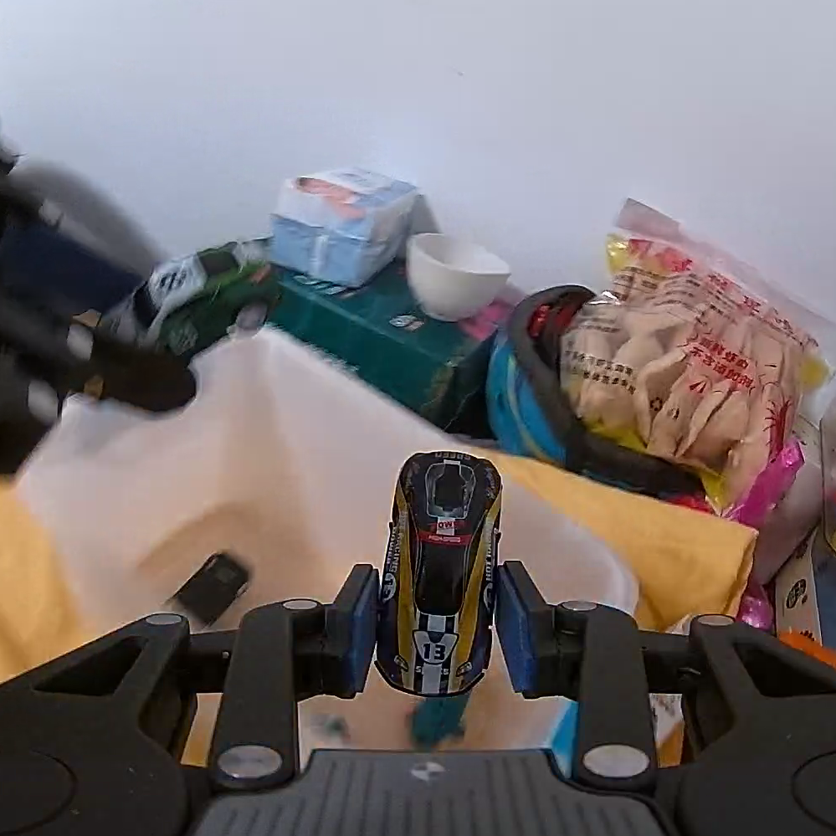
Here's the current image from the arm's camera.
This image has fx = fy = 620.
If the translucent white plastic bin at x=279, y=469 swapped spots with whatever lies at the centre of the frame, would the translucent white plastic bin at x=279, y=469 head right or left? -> right
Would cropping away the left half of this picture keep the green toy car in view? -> no
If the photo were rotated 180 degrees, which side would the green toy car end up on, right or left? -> right
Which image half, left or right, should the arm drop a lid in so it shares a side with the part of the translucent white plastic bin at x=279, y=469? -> left
